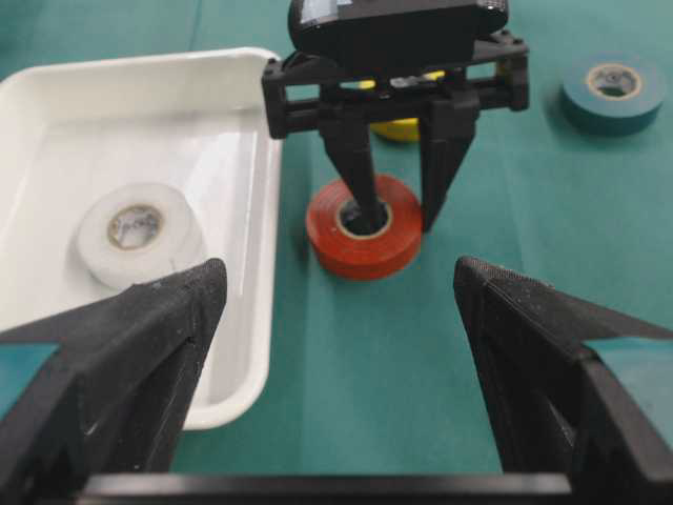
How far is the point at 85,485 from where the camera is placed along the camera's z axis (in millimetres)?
95

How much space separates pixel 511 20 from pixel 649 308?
0.282 metres

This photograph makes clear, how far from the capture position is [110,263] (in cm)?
42.3

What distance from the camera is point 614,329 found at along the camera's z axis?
0.106 meters

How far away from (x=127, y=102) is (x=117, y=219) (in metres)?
0.122

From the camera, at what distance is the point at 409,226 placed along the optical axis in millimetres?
418

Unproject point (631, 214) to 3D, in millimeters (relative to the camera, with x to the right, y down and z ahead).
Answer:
(195, -21, 429)

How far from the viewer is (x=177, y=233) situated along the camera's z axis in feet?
1.418

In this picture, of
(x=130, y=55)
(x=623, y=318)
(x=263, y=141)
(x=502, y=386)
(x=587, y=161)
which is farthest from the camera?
(x=130, y=55)

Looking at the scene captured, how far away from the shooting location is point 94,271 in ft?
1.393

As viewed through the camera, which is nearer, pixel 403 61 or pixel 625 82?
pixel 403 61

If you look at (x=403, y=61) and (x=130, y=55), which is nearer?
(x=403, y=61)

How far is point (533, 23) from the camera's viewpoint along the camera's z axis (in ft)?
1.804

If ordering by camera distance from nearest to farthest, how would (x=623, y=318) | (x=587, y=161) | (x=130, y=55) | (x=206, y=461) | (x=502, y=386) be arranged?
(x=623, y=318) < (x=502, y=386) < (x=206, y=461) < (x=587, y=161) < (x=130, y=55)

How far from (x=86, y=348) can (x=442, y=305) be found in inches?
12.59

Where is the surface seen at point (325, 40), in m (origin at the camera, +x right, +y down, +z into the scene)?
(-0.001, -0.089, 0.289)

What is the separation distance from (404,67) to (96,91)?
30.6 cm

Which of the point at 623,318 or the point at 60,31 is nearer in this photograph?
the point at 623,318

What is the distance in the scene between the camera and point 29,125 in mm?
519

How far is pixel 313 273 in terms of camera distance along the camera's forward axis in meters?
0.427

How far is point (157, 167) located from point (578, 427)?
443 millimetres

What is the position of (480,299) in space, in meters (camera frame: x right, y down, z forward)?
(0.032, 0.011, 0.141)

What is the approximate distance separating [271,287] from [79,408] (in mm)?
284
